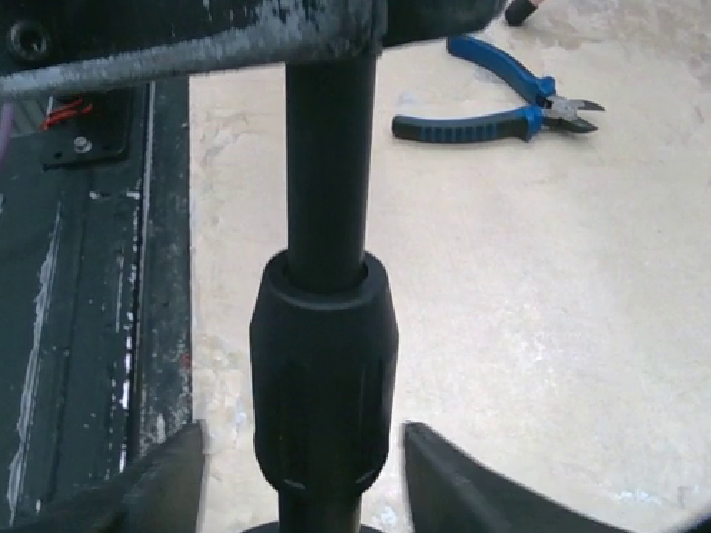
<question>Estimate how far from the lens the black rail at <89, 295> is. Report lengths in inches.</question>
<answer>16.4 in</answer>
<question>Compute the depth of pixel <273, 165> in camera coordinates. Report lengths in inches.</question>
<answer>18.9 in</answer>
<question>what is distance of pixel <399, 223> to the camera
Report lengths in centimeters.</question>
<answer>44.1 cm</answer>
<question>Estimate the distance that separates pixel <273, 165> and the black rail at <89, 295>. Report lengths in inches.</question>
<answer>6.6 in</answer>
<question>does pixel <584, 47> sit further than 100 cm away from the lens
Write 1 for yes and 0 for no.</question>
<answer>0</answer>
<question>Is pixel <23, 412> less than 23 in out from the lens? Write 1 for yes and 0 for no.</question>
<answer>1</answer>
